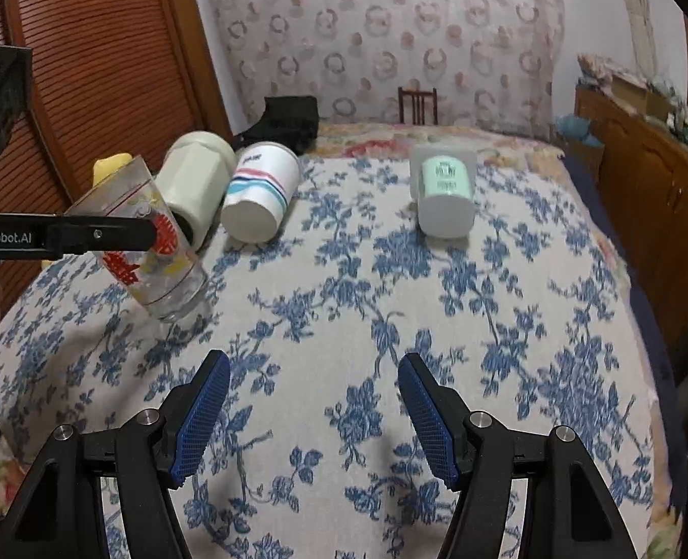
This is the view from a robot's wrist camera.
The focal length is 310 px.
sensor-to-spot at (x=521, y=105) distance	148 cm
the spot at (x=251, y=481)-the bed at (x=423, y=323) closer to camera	The spot at (x=251, y=481)
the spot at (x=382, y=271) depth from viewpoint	23 cm
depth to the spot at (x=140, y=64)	76 cm
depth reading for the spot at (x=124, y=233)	13 cm
